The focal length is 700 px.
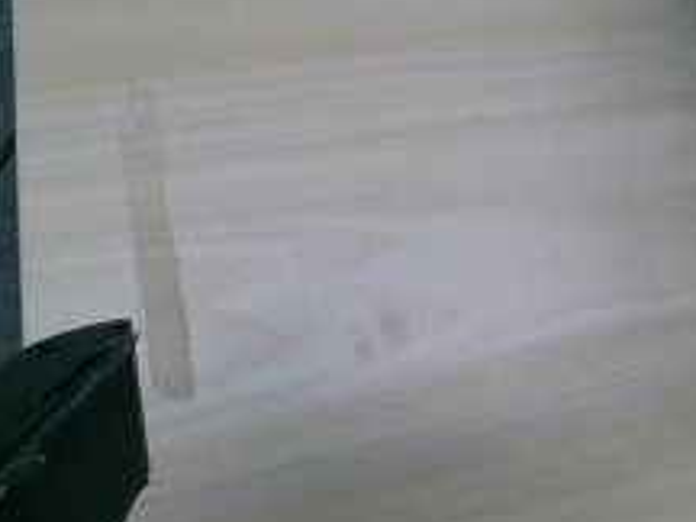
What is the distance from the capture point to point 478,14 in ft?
0.689

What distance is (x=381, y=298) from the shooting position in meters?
0.172

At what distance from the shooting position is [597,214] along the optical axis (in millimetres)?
182

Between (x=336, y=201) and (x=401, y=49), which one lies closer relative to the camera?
(x=336, y=201)

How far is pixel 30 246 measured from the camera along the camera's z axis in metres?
0.178

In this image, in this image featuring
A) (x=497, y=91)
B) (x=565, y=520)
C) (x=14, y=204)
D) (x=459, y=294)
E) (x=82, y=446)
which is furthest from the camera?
(x=14, y=204)

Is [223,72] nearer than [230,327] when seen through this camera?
No

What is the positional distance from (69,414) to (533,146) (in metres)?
0.149

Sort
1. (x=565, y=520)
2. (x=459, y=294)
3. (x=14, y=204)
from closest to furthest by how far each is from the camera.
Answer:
(x=565, y=520) < (x=459, y=294) < (x=14, y=204)

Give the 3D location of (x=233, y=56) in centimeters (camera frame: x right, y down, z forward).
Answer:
(-3.1, -5.7, 20.3)

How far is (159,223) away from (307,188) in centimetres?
3.8

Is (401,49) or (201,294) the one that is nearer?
(201,294)

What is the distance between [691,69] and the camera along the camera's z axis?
0.202 m

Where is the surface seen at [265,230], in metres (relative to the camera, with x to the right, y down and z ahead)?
(-0.020, -0.007, 0.180)

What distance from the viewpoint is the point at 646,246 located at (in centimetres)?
17.8

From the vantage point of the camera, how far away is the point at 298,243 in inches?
7.04

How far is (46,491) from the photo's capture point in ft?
0.229

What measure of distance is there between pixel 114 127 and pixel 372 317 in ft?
0.281

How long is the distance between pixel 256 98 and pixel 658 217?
0.373 ft

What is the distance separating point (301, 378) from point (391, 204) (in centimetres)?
5.1

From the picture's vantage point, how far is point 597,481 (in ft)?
0.502

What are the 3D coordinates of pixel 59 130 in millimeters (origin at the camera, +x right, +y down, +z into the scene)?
(-74, -33, 193)

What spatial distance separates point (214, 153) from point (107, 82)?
3.7 centimetres
